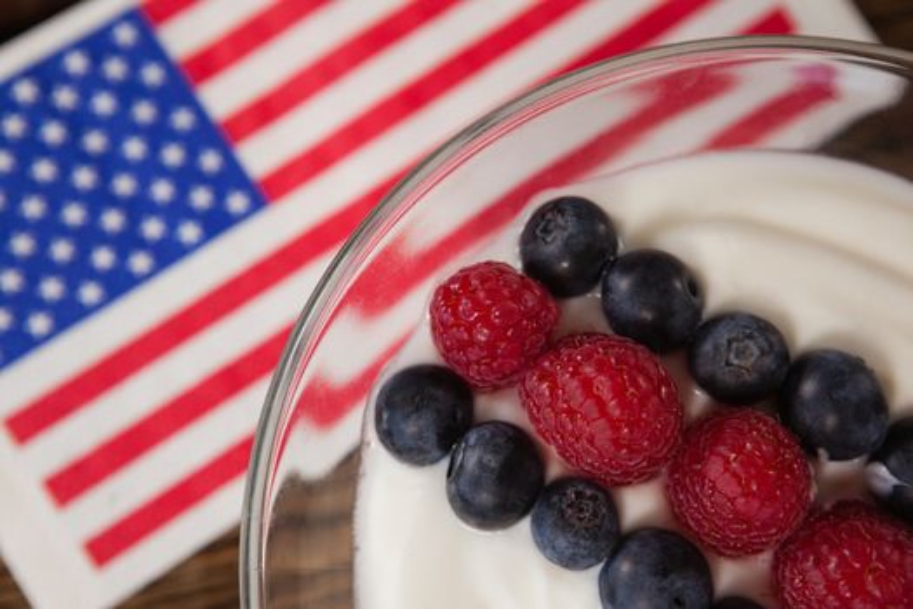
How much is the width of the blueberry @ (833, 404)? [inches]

0.6 inches

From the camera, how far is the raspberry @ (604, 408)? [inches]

8.8 inches

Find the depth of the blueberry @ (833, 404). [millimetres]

229 millimetres

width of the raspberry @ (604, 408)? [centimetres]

2.0 centimetres

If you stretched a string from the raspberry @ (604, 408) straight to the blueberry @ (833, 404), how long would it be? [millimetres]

31 millimetres

